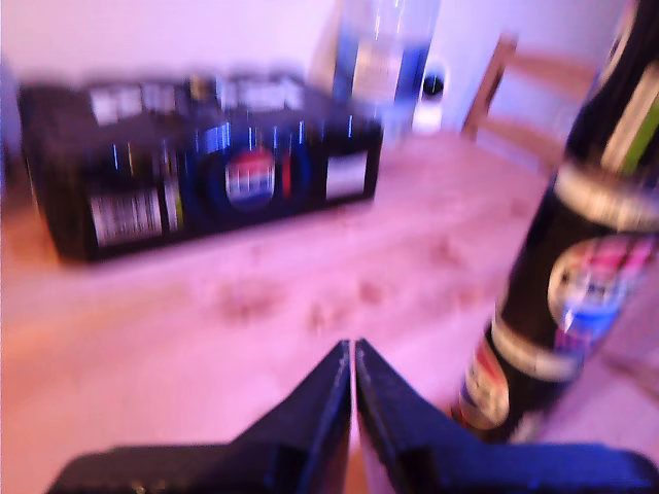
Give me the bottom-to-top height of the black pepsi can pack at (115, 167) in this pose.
Around 11.9 cm.
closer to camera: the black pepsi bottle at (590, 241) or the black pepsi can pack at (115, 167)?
The black pepsi bottle.
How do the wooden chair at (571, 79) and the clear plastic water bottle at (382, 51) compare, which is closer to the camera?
The clear plastic water bottle.
